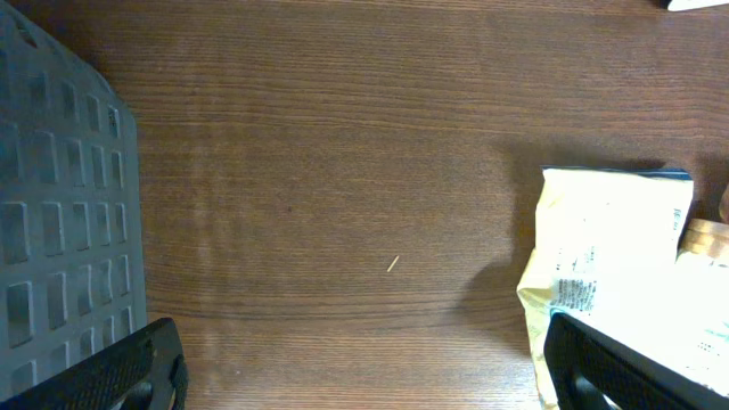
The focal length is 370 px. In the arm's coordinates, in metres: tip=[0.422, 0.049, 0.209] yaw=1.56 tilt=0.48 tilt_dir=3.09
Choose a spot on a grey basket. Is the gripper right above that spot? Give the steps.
Grey basket: pixel (72, 275)
Spot straight below the gripper: (358, 252)
Offset right in the picture ≈ -0.158 m
Offset up in the picture ≈ -0.004 m
Picture right, in the arm's axes = (cos(yaw), sin(yaw)) = (cos(1.56), sin(1.56)) = (0.011, 1.000)
Picture up, in the arm's axes = (-sin(yaw), cos(yaw)) = (-1.000, 0.011)
Move = offset right × picture right + offset up × picture up = -0.158 × (0.011, 1.000) + (-0.004) × (-1.000, 0.011) = (0.002, -0.158) m
New position = tip + move = (0.422, 0.049) + (0.002, -0.158) = (0.424, -0.109) m
Length of the move = √(0.002² + (-0.158)²) = 0.158 m
Lined up (within 0.02 m)? 0.158 ≥ 0.02, so no
